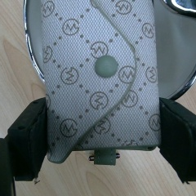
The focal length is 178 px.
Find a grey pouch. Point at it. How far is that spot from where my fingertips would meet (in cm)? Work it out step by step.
Where the fingertips would meet: at (101, 108), depth ≈ 11.2 cm
Grey pouch: at (99, 73), depth ≈ 8.2 cm
Forward = object depth - fingertip depth = 8.2 - 11.2 = -3.0 cm
Right of the fingertips ≈ -0.4 cm
Down from the fingertips ≈ -1.8 cm
Distance = √(forward² + right² + down²) = √((-3.0)² + (-0.4)² + (-1.8)²) = 3.5 cm
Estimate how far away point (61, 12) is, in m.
0.08
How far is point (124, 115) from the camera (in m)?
0.08
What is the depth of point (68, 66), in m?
0.08
